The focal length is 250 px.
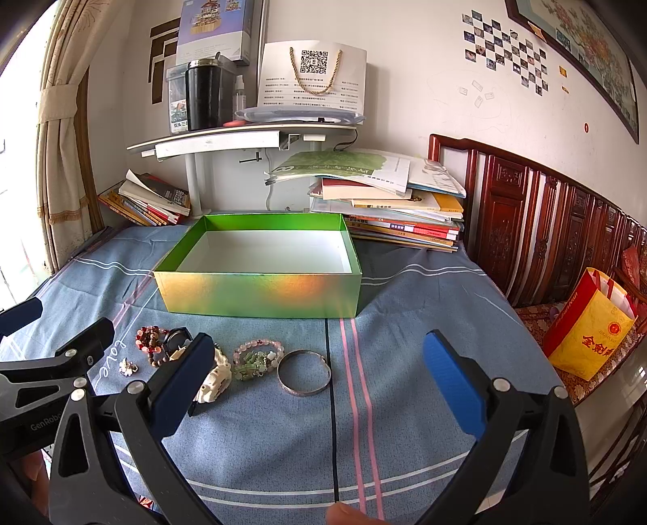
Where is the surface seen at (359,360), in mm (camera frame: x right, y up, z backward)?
(45, -114, -269)

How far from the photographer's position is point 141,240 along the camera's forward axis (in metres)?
0.513

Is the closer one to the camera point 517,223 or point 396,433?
point 396,433

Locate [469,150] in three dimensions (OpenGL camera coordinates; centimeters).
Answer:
(45.5, 34.2, -60.3)

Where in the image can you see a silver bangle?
[303,372]

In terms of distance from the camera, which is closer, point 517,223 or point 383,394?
point 383,394

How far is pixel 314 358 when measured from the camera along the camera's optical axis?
0.272 m

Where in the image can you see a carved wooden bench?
(545, 225)

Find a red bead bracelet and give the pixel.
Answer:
[151,339]

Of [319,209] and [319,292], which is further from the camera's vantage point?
[319,209]

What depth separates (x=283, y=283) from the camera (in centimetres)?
29.1

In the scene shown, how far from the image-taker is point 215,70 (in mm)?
351

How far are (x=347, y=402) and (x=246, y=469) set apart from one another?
120mm

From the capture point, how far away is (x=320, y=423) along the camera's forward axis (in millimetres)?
201

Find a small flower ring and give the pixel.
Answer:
[127, 366]

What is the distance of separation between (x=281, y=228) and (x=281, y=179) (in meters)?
0.096

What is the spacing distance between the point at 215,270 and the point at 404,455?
15.28 inches

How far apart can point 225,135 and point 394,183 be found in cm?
29.3

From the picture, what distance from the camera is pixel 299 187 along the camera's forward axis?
2.270ft

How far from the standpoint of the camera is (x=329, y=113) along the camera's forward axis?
0.383 m

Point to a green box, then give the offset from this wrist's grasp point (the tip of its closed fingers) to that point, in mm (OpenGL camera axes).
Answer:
[259,292], offset (-76, 0, -169)

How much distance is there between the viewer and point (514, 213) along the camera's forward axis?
666 mm

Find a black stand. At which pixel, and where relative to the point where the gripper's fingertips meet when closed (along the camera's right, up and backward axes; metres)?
(176, 338), offset (-0.169, -0.052, -0.117)
